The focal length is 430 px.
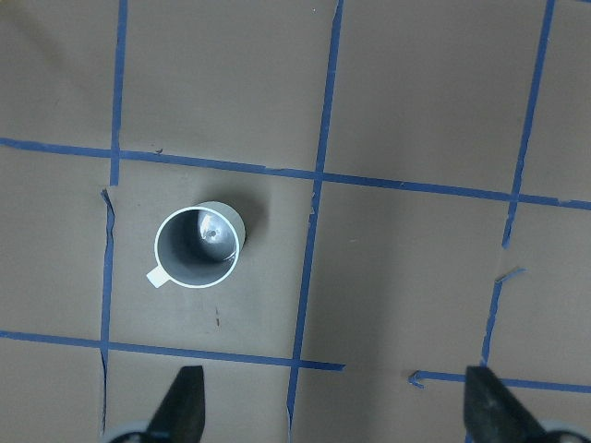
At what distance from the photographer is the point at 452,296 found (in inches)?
21.06

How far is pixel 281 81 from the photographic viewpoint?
1.621 ft

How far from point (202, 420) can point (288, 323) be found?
39.5cm

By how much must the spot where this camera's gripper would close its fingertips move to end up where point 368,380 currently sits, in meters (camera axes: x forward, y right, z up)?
(0.387, 0.078, -0.144)

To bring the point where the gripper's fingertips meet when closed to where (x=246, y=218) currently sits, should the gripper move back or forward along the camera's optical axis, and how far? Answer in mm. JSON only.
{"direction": "forward", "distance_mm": 356}

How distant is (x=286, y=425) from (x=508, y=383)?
0.958 ft

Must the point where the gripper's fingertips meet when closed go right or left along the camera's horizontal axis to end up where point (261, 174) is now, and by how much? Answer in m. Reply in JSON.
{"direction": "left", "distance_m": 0.055}

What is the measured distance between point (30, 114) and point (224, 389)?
1.323 feet

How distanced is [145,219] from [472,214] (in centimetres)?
39.5

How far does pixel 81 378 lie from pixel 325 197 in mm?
381

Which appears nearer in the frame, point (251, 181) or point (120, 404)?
point (251, 181)

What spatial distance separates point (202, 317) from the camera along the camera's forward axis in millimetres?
532

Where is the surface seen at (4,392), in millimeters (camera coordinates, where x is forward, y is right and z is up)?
(538, -371, -214)

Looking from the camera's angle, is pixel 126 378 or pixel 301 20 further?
pixel 126 378

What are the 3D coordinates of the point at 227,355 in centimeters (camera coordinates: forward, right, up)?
(53.9, -8.8, -16.7)

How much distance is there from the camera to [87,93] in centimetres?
49.1

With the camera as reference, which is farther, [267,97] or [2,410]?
[2,410]

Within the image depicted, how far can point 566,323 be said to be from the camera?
54.4cm

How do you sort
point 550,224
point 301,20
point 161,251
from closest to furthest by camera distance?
point 161,251 → point 301,20 → point 550,224

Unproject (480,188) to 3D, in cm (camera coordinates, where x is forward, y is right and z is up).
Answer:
(51.7, 22.1, 4.2)

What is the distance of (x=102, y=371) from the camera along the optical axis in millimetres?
538

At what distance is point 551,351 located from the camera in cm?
54.8

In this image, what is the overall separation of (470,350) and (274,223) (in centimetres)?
29.7

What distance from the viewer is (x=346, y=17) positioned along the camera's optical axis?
486 mm

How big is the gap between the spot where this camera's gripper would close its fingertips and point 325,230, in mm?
363

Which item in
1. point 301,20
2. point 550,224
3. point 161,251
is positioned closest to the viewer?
point 161,251

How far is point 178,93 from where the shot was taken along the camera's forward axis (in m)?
0.493
